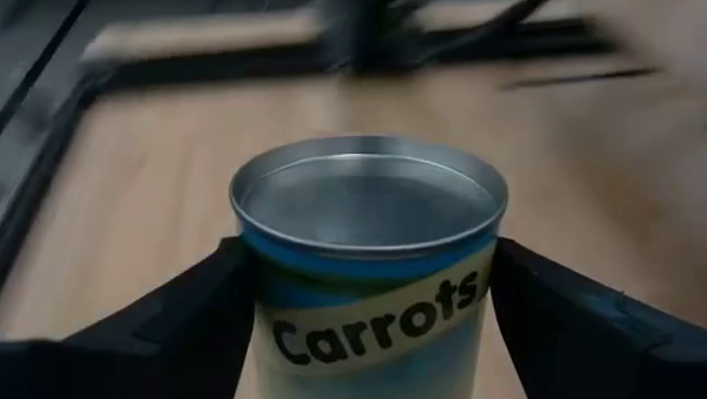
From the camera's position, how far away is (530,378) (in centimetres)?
9.0

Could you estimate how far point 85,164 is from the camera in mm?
455

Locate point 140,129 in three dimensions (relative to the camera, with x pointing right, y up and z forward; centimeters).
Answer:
(-24.1, 7.9, 49.6)

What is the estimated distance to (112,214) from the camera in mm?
408

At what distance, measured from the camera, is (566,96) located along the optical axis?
0.54 metres

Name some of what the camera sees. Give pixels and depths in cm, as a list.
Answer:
- can (367,277): 8.6 cm

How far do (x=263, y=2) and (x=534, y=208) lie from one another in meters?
2.70

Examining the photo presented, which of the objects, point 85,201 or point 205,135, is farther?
point 205,135

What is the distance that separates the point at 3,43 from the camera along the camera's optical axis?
2.38 m

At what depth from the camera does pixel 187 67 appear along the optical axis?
1.852 ft

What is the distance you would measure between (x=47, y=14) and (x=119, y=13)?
45.3 cm

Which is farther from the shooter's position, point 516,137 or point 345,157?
point 516,137

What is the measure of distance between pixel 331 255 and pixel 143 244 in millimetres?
349

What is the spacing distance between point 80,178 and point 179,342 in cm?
45.7

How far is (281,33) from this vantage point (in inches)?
24.73

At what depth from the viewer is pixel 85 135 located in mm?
490

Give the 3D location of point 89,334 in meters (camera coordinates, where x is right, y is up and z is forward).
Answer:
(-0.037, -0.019, 0.061)

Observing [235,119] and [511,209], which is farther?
[235,119]
